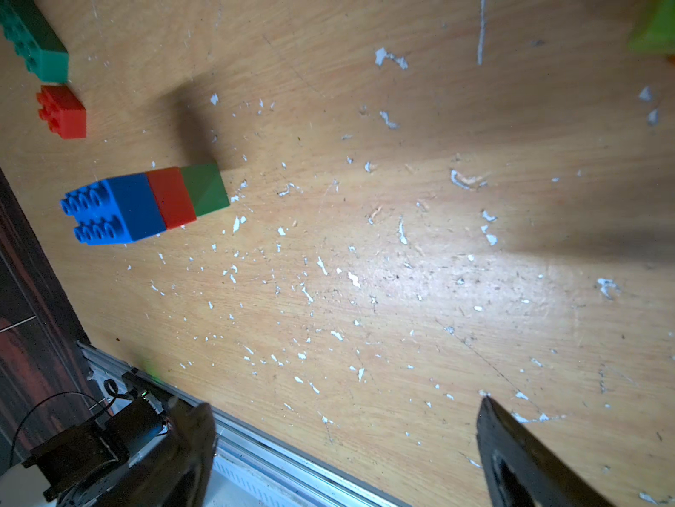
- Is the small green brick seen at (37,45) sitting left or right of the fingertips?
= left
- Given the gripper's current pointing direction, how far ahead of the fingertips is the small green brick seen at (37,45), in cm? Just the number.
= 22.5
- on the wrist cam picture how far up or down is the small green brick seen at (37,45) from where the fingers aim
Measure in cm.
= up: 12.7
